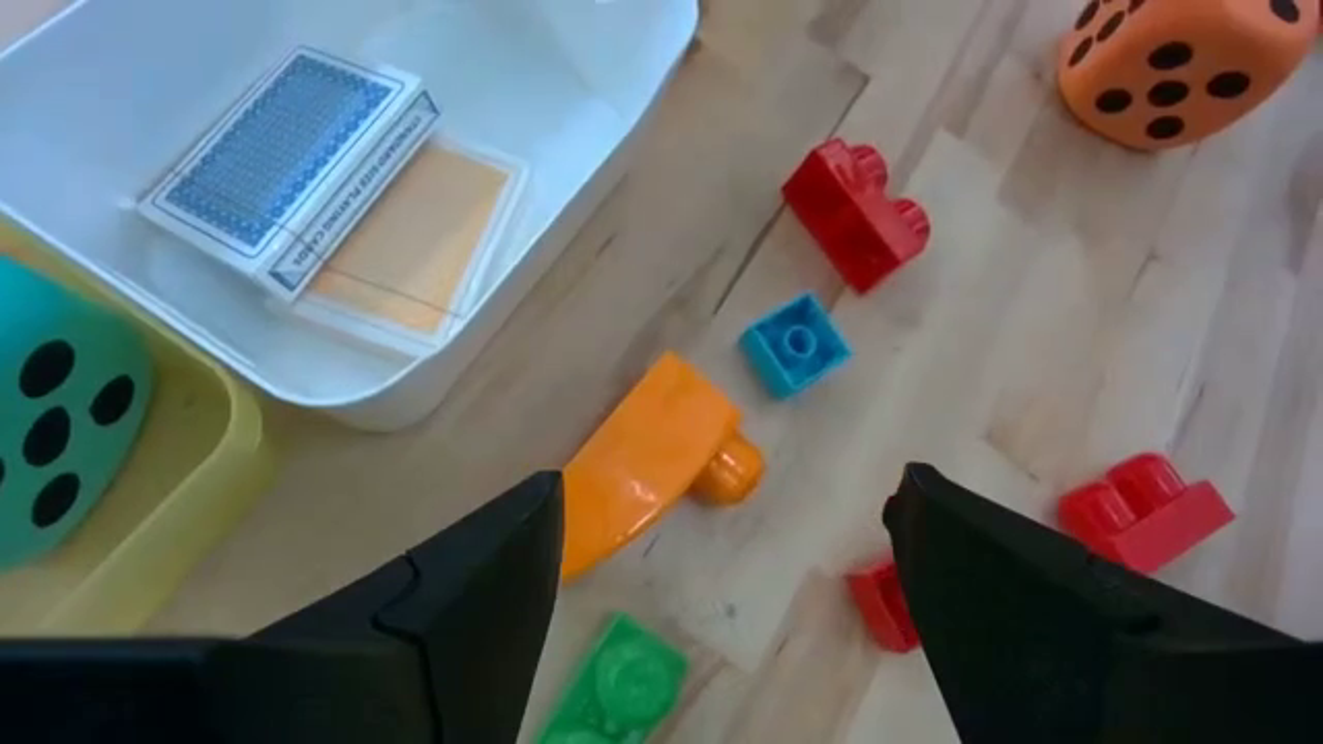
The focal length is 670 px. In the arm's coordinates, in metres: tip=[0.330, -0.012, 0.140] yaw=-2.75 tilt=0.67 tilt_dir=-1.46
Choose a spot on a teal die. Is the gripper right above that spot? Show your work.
Teal die: pixel (58, 422)
Where the gripper would land: (620, 536)
Gap right in the image ≈ -0.164 m
Gap up in the image ≈ 0.029 m
Image right, in the arm's axes = (cos(yaw), sin(yaw)) = (cos(-2.75), sin(-2.75)) = (-0.924, -0.382)
Image up, in the arm's axes = (-sin(yaw), cos(yaw)) = (0.382, -0.924)
Move = gap right × image right + gap up × image up = -0.164 × (-0.924, -0.382) + 0.029 × (0.382, -0.924) = (0.163, 0.036) m
Goal = tip + move = (0.330, -0.012) + (0.163, 0.036) = (0.493, 0.024) m
Distance to move = √(0.163² + 0.036²) = 0.167 m
Lined up (within 0.02 m)? 0.167 ≥ 0.02, so no
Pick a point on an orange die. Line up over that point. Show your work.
Orange die: pixel (1168, 67)
Where the gripper would land: (620, 536)
Gap right in the image ≈ 0.264 m
Gap up in the image ≈ 0.224 m
Image right, in the arm's axes = (cos(yaw), sin(yaw)) = (cos(-2.75), sin(-2.75)) = (-0.924, -0.382)
Image up, in the arm's axes = (-sin(yaw), cos(yaw)) = (0.382, -0.924)
Move = gap right × image right + gap up × image up = 0.264 × (-0.924, -0.382) + 0.224 × (0.382, -0.924) = (-0.158, -0.308) m
Goal = tip + move = (0.330, -0.012) + (-0.158, -0.308) = (0.172, -0.320) m
Distance to move = √((-0.158)² + (-0.308)²) = 0.346 m
Lined up before moving (within 0.02 m)? 0.346 ≥ 0.02, so no
